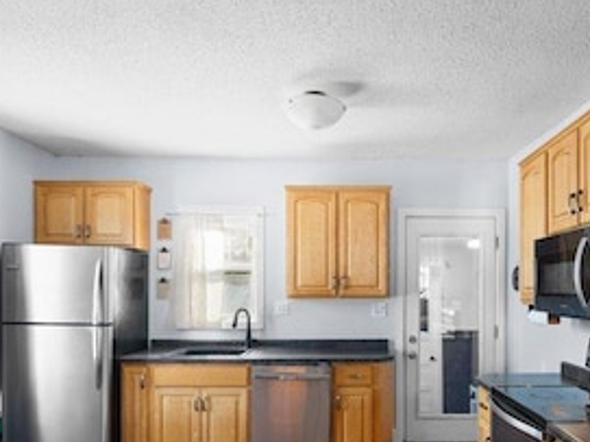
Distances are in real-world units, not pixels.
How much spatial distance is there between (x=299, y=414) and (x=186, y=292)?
1.40 metres

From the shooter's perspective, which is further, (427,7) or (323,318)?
(323,318)

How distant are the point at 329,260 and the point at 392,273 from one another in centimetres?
56

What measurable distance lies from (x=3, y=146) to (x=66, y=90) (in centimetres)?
120

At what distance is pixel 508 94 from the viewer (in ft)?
10.4

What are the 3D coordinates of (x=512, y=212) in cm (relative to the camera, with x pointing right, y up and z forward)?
(174, 5, 456)

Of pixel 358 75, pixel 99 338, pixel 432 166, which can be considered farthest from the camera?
pixel 432 166

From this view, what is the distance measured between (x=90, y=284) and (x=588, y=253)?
3057 millimetres

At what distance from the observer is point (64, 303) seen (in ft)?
13.1

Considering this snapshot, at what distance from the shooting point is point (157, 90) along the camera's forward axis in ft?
10.7

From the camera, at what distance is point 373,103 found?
11.0ft

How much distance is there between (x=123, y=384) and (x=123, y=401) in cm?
12

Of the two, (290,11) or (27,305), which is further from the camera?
(27,305)

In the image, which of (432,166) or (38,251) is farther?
(432,166)

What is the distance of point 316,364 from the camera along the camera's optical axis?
3.99m

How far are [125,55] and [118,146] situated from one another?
5.85 ft

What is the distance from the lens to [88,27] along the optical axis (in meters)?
2.56

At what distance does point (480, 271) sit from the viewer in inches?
181

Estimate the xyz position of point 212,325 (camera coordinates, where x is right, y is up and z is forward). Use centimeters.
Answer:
(-64, -85, 466)

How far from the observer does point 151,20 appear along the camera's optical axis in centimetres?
247

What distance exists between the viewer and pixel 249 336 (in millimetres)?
4545

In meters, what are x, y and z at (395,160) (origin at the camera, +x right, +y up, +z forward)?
(0.82, 0.46, 4.73)

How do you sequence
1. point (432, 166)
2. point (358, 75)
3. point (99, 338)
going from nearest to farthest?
point (358, 75)
point (99, 338)
point (432, 166)
